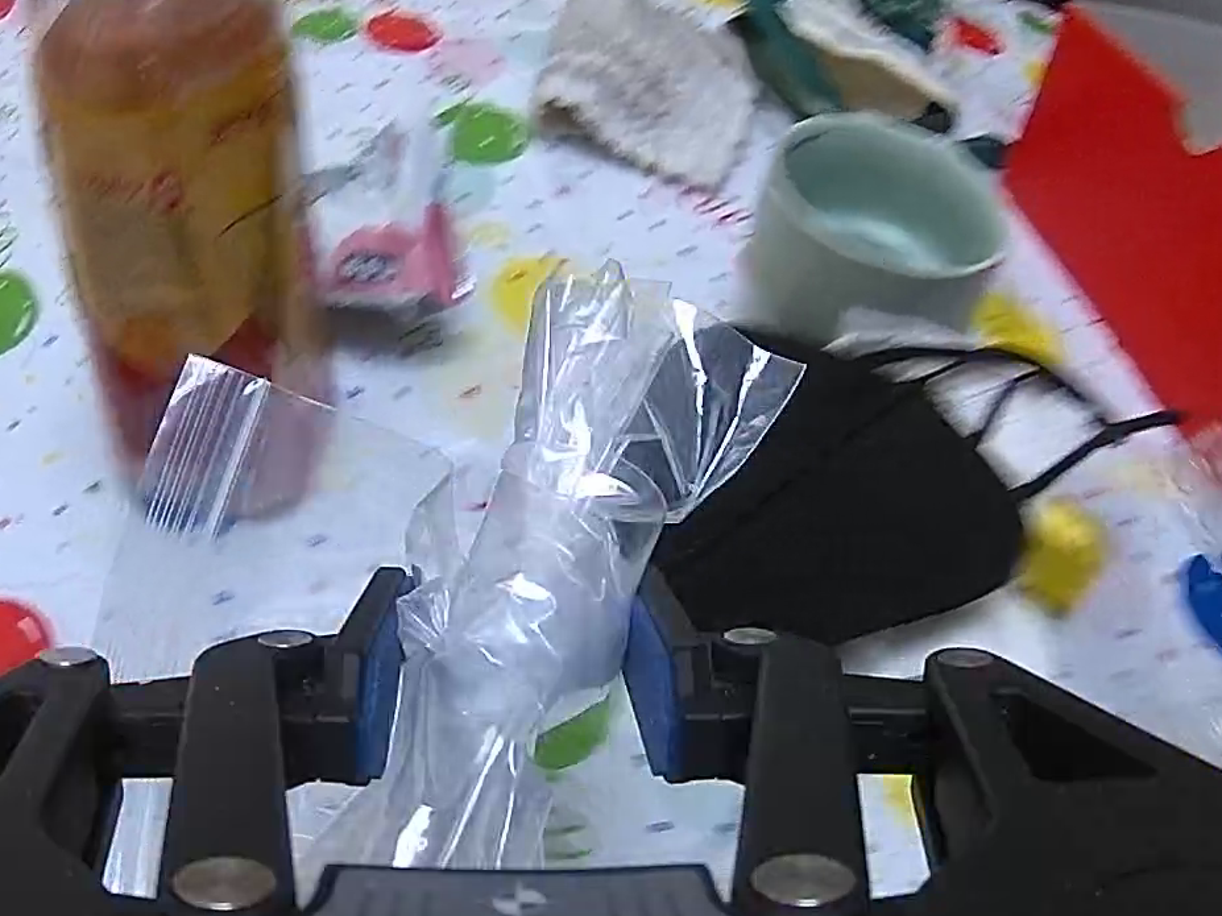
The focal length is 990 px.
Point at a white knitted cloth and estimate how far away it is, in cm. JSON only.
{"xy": [638, 75], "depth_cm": 43.4}
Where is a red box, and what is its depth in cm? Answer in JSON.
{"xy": [1187, 248], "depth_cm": 32.3}
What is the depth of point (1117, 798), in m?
0.060
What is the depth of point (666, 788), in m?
0.233
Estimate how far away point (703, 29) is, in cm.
49.2
